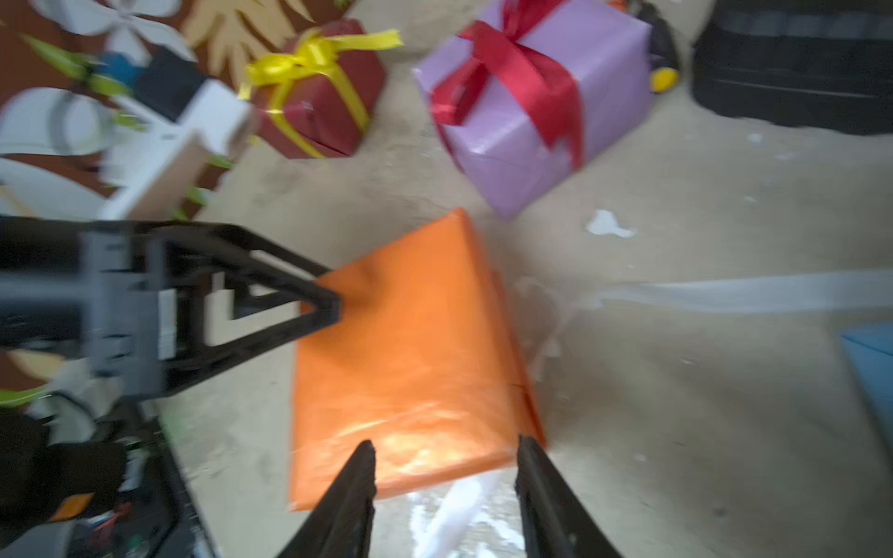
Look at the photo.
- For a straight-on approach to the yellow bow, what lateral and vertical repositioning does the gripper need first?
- 20.6 centimetres to the left, then 12.8 centimetres up
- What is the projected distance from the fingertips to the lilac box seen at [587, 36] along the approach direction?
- 19.2 centimetres
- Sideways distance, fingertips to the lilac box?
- 9.3 centimetres to the right
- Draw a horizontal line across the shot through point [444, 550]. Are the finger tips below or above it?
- above
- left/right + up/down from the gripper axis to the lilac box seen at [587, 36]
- 9.3 centimetres to the right, then 12.9 centimetres up
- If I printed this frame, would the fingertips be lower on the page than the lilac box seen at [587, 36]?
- yes
